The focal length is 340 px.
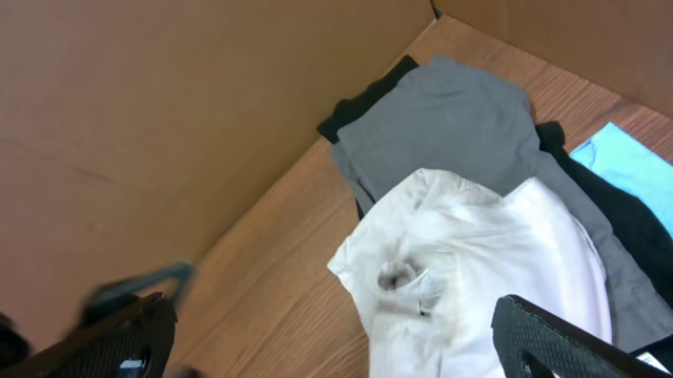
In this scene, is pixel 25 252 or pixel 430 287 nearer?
pixel 430 287

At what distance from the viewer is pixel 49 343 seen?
29.31 inches

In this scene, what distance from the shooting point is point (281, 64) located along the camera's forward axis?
626mm

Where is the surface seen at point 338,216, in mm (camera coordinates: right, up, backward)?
(9, -57, -671)

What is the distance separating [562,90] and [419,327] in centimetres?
43.3

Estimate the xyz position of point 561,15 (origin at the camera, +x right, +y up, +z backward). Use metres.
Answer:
(0.315, 0.239, -0.467)

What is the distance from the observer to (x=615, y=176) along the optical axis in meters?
0.458

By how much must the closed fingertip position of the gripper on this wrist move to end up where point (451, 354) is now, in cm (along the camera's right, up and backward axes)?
(14.5, -17.0, -32.1)

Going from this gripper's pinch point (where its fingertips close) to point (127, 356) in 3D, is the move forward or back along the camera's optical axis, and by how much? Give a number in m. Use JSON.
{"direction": "back", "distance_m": 0.020}

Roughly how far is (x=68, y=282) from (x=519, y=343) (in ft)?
2.750

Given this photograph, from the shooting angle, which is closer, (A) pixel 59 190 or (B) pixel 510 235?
(B) pixel 510 235

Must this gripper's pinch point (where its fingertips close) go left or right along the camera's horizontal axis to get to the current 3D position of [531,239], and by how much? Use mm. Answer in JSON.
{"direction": "right", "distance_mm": 239}

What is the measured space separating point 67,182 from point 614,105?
0.854 m

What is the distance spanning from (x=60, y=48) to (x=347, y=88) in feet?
1.619

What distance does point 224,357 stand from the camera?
0.681 meters

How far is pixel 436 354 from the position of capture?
1.392 ft

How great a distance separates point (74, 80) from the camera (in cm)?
46.9

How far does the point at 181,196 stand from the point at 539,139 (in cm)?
65.4

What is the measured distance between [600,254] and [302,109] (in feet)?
1.817

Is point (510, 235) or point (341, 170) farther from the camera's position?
point (341, 170)

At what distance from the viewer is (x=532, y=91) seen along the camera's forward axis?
1.852 feet

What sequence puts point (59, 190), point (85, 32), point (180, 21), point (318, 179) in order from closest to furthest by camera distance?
point (85, 32)
point (180, 21)
point (59, 190)
point (318, 179)

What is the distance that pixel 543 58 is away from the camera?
1.872 feet

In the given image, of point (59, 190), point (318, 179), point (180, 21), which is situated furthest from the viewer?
point (318, 179)

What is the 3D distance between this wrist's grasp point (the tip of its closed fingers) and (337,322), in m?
0.535

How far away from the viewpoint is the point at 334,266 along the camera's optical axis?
60.2 cm

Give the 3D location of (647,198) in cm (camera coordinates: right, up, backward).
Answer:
(40.0, -1.5, -43.0)
